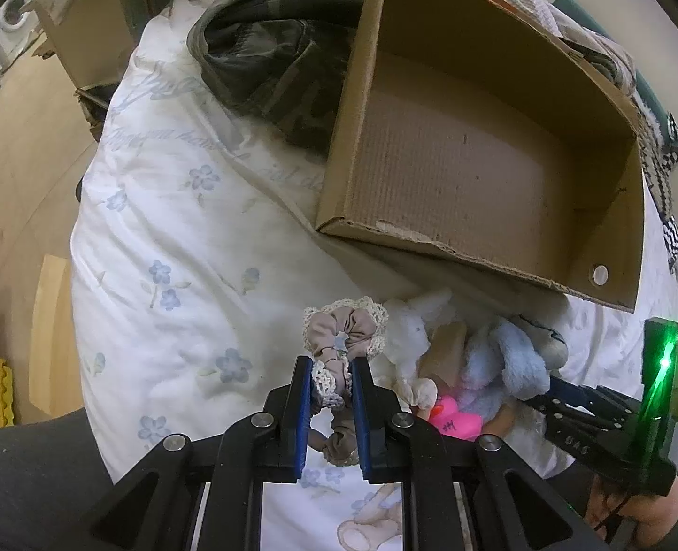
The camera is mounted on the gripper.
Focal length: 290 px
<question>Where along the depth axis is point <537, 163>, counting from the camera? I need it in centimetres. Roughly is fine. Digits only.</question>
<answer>23</answer>
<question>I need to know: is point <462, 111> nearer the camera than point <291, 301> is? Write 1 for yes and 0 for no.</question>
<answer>0</answer>
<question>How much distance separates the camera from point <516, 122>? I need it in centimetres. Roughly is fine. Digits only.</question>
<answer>22</answer>
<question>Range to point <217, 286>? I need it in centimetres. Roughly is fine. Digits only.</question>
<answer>17</answer>
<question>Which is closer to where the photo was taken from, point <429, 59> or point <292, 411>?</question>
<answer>point <292, 411></answer>
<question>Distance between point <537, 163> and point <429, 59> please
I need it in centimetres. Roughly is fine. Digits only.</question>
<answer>15</answer>
